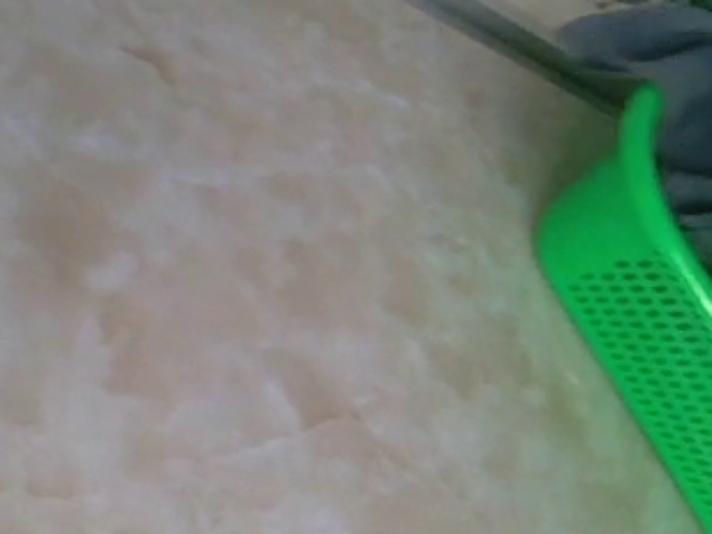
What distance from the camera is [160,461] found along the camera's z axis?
337 millimetres

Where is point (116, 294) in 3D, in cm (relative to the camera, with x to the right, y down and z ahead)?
(-9.4, 1.1, 35.0)

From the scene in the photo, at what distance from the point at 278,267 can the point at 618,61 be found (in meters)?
0.227

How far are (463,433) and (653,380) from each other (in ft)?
0.361

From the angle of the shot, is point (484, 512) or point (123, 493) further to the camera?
point (484, 512)

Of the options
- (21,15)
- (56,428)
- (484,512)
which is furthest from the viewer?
(484,512)

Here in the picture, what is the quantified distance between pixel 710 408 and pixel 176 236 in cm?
27.2

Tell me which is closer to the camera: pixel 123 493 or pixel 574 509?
pixel 123 493

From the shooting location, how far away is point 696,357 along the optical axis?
44.9 centimetres

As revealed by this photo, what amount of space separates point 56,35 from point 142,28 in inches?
1.69

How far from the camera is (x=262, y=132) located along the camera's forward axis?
1.406 ft

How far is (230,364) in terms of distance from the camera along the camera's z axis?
1.220 ft

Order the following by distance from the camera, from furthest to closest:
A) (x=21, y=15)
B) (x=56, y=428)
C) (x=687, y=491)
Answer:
(x=687, y=491) → (x=21, y=15) → (x=56, y=428)

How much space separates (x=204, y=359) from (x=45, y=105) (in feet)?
0.399

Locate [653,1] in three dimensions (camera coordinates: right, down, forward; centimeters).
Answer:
(17.8, -16.1, 58.6)

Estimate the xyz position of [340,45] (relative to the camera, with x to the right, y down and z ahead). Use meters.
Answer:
(-0.009, -0.115, 0.484)

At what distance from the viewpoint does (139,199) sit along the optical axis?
373 millimetres

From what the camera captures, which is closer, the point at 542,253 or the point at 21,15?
the point at 21,15

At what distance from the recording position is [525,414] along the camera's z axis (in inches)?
18.59

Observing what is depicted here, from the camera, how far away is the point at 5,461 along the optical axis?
300mm

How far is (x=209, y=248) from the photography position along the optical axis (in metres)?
0.386

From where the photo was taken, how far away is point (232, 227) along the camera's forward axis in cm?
39.8

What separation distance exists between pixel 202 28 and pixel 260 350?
0.157m
